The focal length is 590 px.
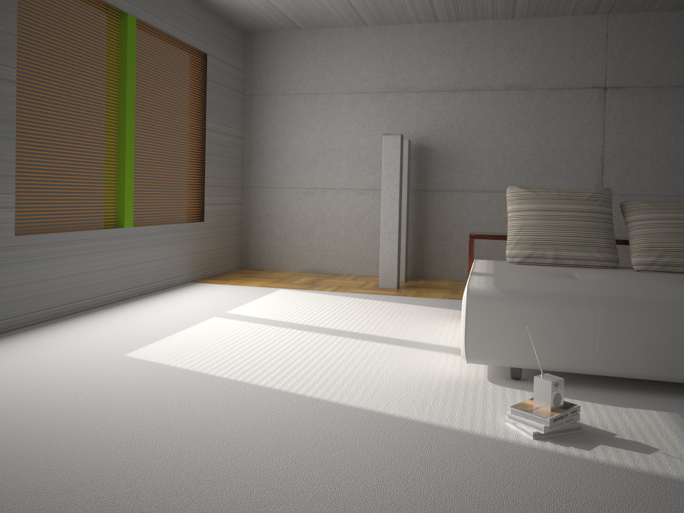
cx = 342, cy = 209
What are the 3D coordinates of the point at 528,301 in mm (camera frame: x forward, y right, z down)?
(3180, 1002, 497)

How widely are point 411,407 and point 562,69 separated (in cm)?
528

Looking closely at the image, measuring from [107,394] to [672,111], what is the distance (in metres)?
6.40

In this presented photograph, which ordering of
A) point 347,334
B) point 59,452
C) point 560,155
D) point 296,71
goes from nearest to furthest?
1. point 59,452
2. point 347,334
3. point 560,155
4. point 296,71

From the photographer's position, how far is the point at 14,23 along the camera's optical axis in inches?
160

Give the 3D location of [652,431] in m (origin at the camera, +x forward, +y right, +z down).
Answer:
(2.59, 1.36, 0.97)

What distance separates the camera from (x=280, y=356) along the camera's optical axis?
3.65 meters

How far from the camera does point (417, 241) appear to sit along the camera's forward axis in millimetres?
7313

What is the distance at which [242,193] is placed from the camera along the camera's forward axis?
7.85m

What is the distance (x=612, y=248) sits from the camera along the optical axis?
4292 millimetres

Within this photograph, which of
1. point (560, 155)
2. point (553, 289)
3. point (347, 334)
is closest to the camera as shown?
point (553, 289)

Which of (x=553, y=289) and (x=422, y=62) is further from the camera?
(x=422, y=62)

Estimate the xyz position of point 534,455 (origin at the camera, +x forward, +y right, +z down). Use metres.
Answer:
(2.31, 0.76, 0.97)

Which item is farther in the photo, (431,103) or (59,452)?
(431,103)

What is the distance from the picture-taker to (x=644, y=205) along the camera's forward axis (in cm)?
444

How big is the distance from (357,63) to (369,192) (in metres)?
1.65

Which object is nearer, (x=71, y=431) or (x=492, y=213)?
(x=71, y=431)

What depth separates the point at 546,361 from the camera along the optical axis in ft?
10.4

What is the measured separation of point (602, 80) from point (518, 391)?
4.85 metres

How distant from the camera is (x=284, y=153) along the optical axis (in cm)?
773

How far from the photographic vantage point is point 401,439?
2.44 m

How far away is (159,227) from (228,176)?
168 centimetres

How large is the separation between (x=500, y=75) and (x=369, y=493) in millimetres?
5930
